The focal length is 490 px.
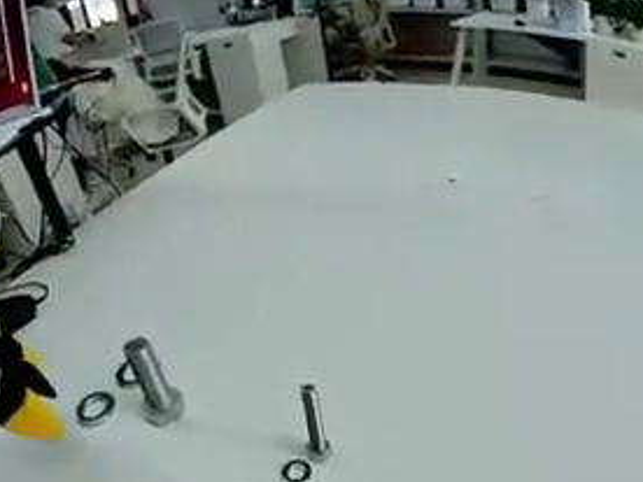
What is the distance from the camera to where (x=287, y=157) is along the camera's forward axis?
2.555 feet

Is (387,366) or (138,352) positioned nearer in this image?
(138,352)

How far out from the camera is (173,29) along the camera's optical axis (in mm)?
3525

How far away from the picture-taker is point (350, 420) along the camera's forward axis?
31.7 centimetres

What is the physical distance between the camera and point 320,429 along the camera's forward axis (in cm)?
28.5

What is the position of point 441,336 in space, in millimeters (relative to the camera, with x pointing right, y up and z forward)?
(97, -72, 383)

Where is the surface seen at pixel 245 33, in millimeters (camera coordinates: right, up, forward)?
(-505, 1640, 3583)

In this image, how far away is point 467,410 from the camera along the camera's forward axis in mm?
314

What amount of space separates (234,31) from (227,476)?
152.42 inches

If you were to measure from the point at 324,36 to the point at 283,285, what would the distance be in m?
4.183

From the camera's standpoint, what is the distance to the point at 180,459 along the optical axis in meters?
0.299

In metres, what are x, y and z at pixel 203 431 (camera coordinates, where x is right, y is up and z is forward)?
(-0.081, -0.133, 0.319)

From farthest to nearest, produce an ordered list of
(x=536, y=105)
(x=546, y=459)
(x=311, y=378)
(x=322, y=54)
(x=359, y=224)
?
(x=322, y=54) → (x=536, y=105) → (x=359, y=224) → (x=311, y=378) → (x=546, y=459)

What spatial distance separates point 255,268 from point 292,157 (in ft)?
1.071

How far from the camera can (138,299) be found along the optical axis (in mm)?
480

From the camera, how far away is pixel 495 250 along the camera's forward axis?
48.7 centimetres

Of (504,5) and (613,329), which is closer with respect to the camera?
(613,329)

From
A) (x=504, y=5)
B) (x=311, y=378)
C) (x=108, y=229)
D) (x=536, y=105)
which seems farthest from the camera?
(x=504, y=5)

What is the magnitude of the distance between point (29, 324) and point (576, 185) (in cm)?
71.1

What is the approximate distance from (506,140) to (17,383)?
759 mm

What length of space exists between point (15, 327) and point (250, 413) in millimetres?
317

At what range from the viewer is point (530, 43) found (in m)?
4.577

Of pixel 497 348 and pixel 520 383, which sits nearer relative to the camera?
pixel 520 383
